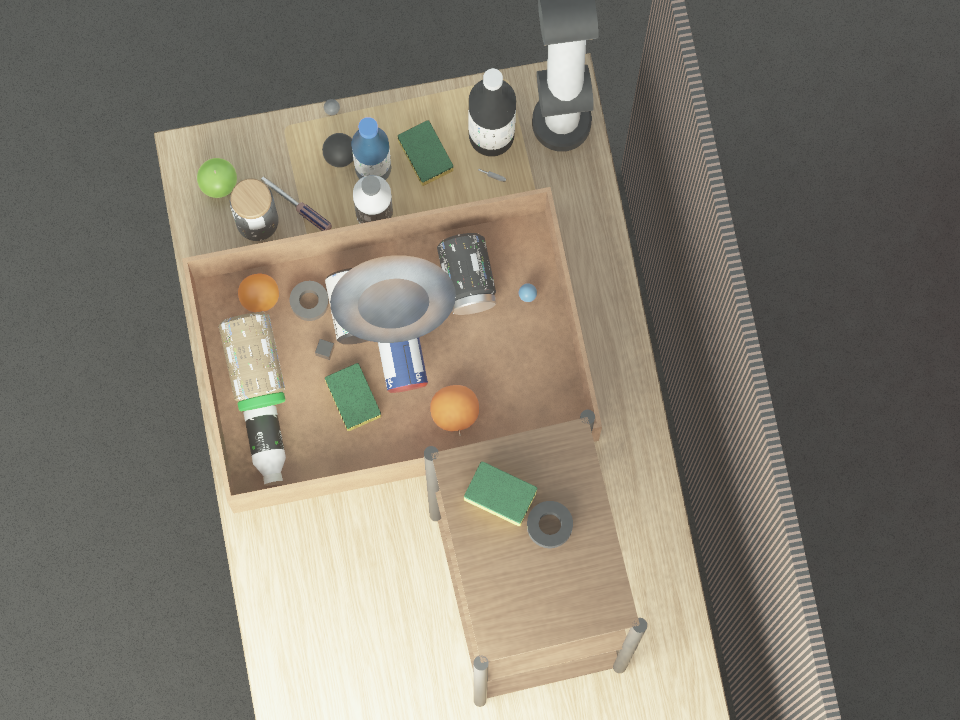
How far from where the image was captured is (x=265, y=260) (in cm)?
454.4

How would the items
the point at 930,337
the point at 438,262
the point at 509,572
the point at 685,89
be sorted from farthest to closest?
1. the point at 930,337
2. the point at 438,262
3. the point at 685,89
4. the point at 509,572

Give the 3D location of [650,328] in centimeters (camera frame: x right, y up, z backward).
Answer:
(32.7, 6.0, -536.6)

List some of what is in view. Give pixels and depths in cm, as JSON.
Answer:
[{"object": "bottle", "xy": [372, 199], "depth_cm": 445.6}]

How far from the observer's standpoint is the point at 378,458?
14.792 feet

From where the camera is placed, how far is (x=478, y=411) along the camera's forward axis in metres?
4.478

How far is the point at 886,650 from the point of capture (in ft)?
17.175

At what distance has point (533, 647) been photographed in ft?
12.788

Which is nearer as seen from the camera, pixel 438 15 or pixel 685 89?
pixel 685 89

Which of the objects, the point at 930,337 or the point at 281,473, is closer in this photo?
the point at 281,473

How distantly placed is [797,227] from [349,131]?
114.7 centimetres

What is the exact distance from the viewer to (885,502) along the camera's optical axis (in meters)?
5.295

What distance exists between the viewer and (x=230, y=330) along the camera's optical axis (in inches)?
173.53

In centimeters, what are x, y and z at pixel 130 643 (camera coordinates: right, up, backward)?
(-65.4, -53.1, -523.4)

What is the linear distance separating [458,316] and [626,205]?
94.4 cm

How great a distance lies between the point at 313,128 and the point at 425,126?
188 mm

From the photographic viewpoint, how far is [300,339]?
14.929 ft

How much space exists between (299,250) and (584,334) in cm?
48.3
